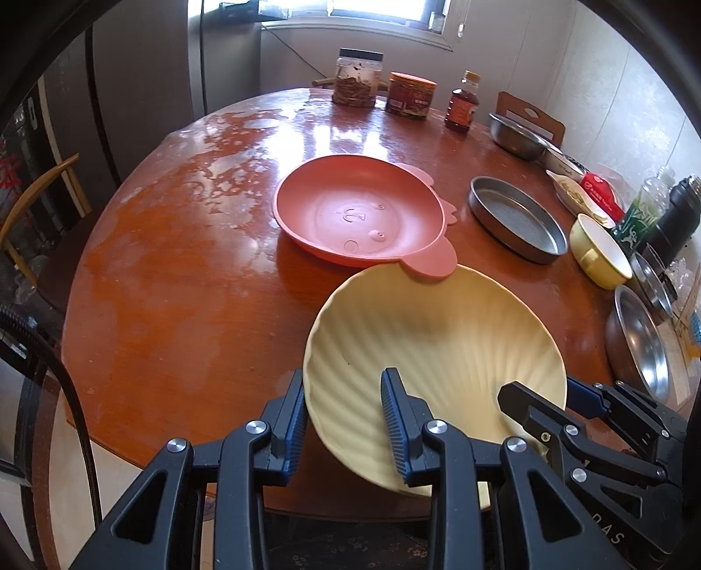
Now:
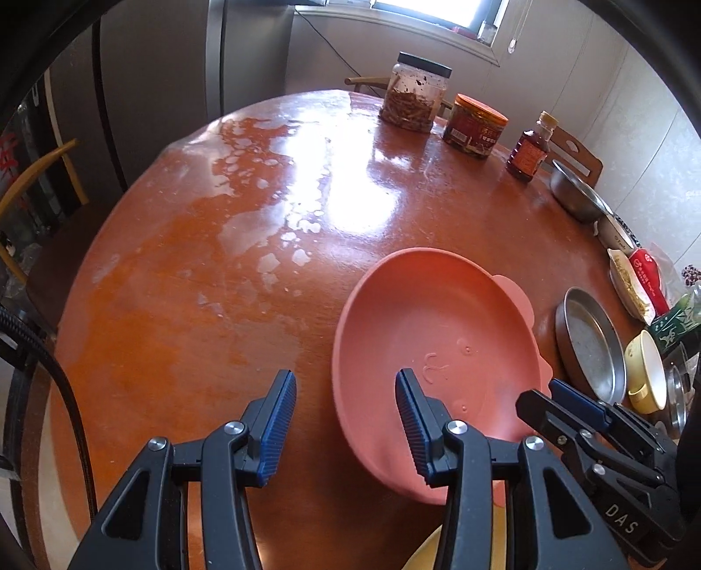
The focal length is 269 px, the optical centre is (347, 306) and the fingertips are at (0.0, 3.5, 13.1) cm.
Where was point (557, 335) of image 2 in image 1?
[477, 215]
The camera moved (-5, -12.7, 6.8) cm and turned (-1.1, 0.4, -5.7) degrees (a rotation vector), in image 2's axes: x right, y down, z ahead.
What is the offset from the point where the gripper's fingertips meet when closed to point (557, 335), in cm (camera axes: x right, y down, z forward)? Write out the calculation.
Same point in image 1: (477, 215)
Lens distortion: too large to triangulate
Depth ≈ 19.2 cm
Right of the camera ≈ 19.4 cm
Down from the camera ≈ 2.7 cm
From the fingertips = (right, down, depth) − fingertips = (19.4, 2.7, 19.2) − (0.0, 3.5, 13.1) = (19.4, -0.8, 6.1) cm
Between the fingers? no
